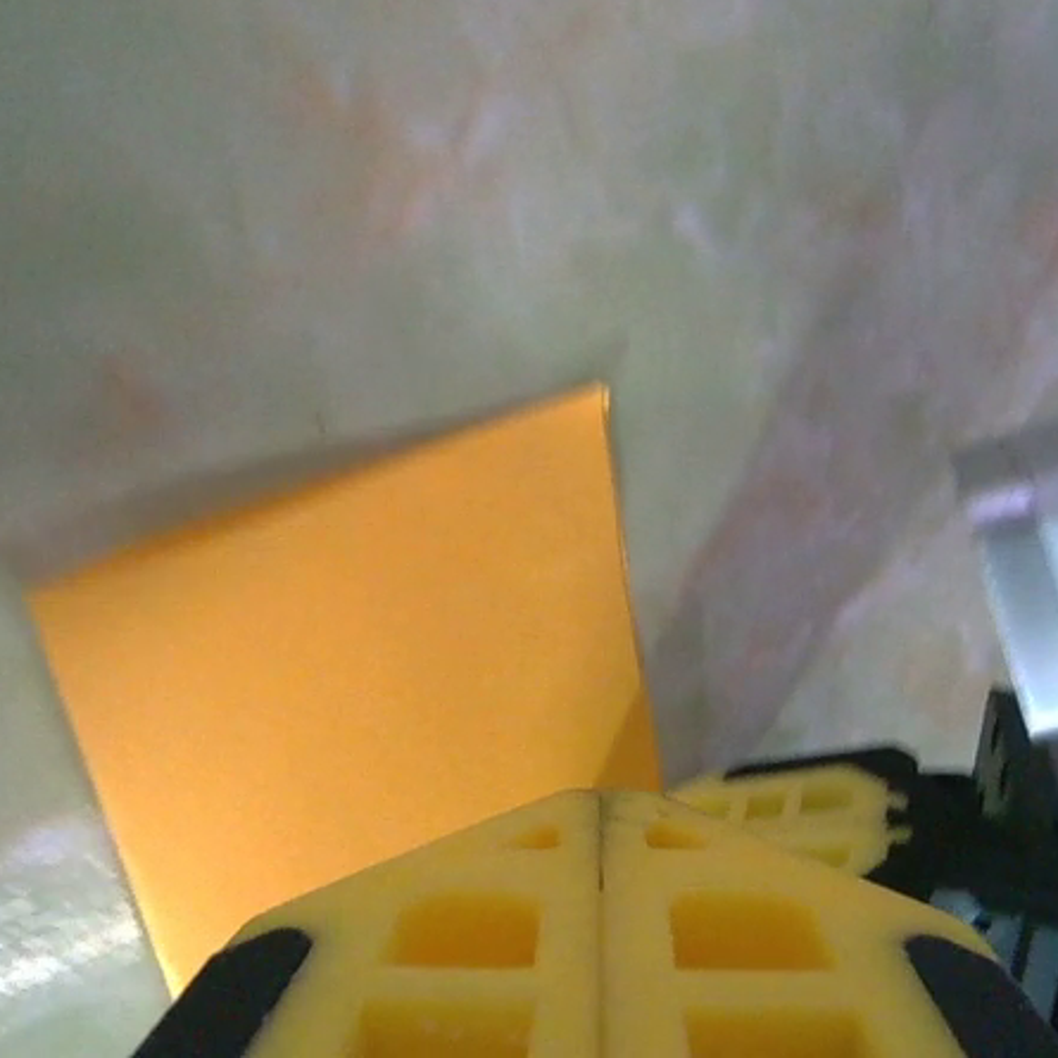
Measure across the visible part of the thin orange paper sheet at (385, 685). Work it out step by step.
Actual size ≈ 9.5 cm
Edges: (98, 790), (625, 598)
Apparent size = √((625 - 98)² + (790 - 598)²) = 561 px
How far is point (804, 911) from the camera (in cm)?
6.9
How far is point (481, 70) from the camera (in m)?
0.147
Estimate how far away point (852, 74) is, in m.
0.207
